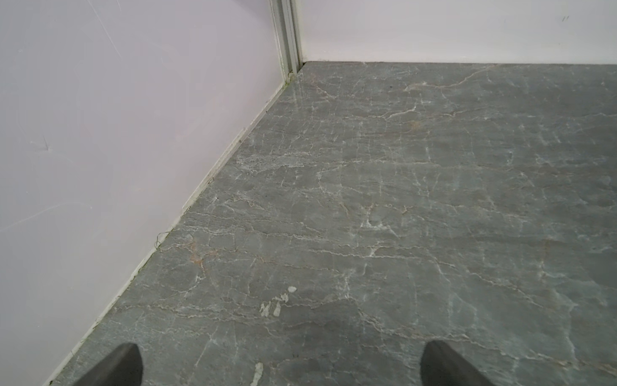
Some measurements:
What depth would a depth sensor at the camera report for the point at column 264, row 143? Roughly 40.3 cm.
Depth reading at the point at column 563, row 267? Roughly 24.6 cm.
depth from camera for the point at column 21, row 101 Roughly 21.7 cm.
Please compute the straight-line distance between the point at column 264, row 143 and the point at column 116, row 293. Roughly 26.3 cm.
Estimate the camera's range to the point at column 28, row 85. Roughly 22.0 cm.
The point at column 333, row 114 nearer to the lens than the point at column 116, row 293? No.
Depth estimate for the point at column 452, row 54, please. Roughly 49.2 cm.
